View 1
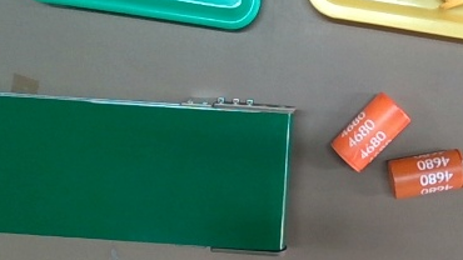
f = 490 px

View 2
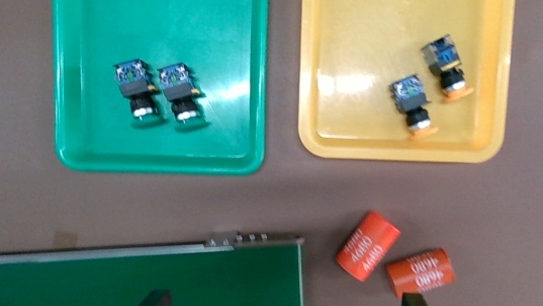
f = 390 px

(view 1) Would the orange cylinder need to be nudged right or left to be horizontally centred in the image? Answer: left
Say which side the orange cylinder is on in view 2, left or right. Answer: right
